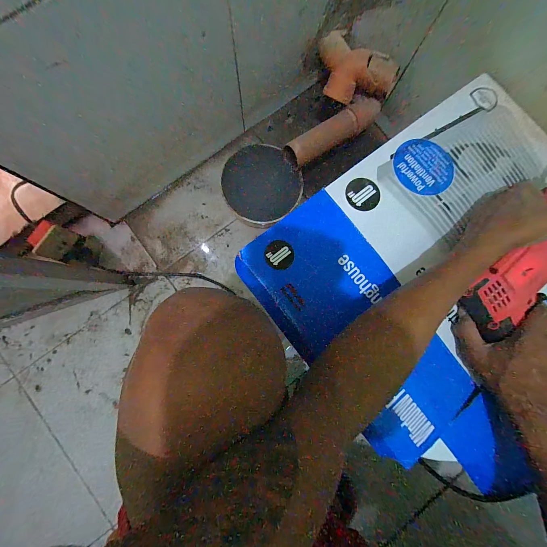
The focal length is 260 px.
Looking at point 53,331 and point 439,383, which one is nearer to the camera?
point 439,383

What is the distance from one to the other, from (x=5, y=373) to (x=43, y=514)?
0.294 m

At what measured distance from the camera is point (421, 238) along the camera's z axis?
0.349 m

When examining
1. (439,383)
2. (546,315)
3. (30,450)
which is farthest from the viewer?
(30,450)

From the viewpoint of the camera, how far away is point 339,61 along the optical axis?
1.686ft

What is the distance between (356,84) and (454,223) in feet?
1.227

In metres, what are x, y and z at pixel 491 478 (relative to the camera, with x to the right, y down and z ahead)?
(0.262, 0.246, 0.307)

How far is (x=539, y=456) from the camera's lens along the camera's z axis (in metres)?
0.278

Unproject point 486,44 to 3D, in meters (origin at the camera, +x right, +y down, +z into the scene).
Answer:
(0.347, -0.372, 0.417)

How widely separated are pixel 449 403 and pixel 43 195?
83.1 cm

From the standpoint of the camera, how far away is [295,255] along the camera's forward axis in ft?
1.097

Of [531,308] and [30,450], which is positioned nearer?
[531,308]

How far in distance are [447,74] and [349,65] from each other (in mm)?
182

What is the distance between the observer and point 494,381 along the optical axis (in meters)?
0.310

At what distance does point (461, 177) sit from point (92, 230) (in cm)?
71.0

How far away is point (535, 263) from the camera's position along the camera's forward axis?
290mm

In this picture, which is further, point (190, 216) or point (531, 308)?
point (190, 216)

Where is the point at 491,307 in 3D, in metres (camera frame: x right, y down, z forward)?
(0.264, 0.042, 0.309)

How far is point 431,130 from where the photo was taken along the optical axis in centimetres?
37.8

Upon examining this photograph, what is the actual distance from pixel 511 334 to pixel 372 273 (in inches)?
6.83

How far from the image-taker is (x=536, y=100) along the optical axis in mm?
388

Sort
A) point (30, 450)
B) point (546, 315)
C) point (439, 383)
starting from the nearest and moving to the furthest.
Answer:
point (546, 315) → point (439, 383) → point (30, 450)

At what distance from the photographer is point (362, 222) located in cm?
34.9
